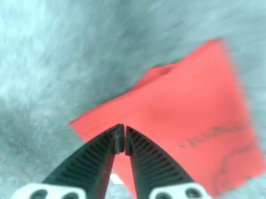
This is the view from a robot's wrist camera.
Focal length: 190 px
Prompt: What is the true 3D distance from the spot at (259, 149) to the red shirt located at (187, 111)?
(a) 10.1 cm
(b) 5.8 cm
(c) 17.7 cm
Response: a

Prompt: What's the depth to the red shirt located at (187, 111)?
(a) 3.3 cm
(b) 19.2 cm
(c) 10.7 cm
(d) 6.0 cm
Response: b

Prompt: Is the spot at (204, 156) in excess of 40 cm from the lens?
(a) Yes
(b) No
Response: b

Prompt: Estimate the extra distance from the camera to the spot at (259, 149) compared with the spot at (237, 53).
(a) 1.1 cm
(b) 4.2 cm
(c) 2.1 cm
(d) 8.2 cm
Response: b

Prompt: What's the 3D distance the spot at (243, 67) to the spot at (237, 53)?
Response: 1.6 cm

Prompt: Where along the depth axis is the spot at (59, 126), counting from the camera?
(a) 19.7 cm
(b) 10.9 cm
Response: a

